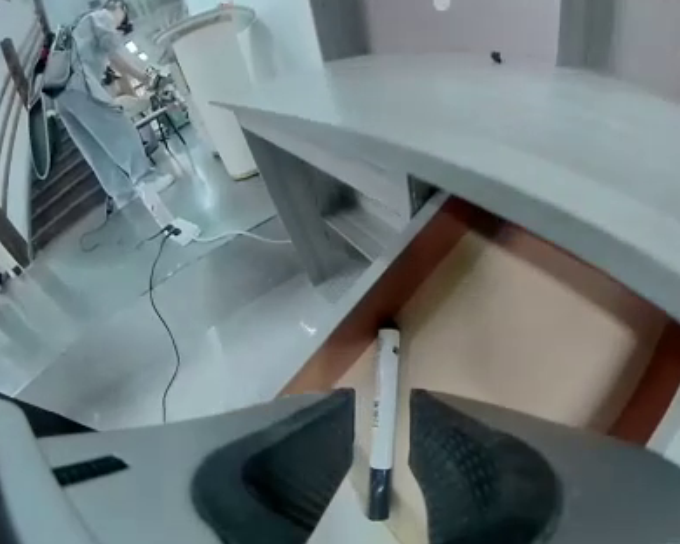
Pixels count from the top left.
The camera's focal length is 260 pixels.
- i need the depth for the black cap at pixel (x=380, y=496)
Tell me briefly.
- The range from the camera to the black cap at pixel (x=380, y=496) is 156 mm.
